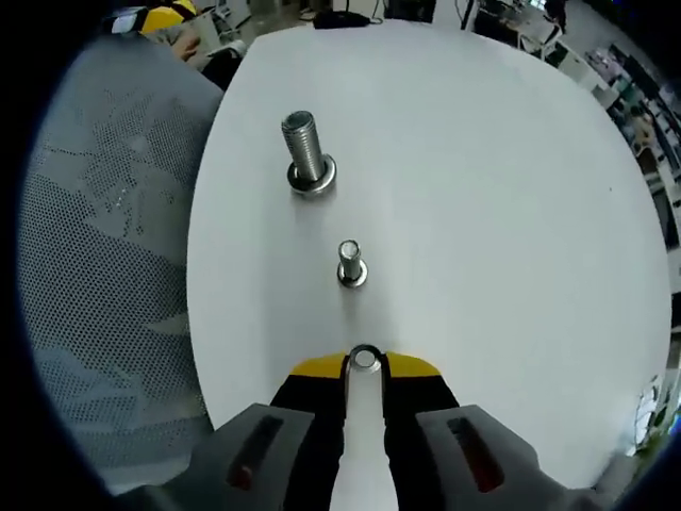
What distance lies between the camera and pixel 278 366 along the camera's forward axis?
0.470 feet

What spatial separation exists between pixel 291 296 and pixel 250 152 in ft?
0.480

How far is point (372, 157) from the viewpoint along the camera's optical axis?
18.8cm

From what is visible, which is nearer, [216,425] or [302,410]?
[302,410]

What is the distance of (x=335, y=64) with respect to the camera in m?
0.235

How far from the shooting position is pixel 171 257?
6.61 inches

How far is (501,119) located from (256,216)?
0.326m

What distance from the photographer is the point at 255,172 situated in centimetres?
18.2

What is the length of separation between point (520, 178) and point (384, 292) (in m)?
0.204

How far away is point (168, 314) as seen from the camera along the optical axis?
0.502 ft

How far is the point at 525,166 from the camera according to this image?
197mm

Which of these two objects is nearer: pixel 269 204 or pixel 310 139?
pixel 310 139

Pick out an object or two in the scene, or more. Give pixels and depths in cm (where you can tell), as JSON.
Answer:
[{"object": "washer", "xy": [365, 359]}, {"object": "thin stud", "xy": [350, 263], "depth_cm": 11.0}, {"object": "thick stud", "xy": [308, 157], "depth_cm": 13.2}]

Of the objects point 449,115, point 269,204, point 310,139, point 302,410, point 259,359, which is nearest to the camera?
point 302,410

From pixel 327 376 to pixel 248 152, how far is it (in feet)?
0.681

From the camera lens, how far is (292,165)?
6.27 inches

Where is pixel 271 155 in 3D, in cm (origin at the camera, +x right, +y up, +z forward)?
(-7.8, 9.4, 18.7)

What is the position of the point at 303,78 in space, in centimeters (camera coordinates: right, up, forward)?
(-6.8, 23.6, 22.4)
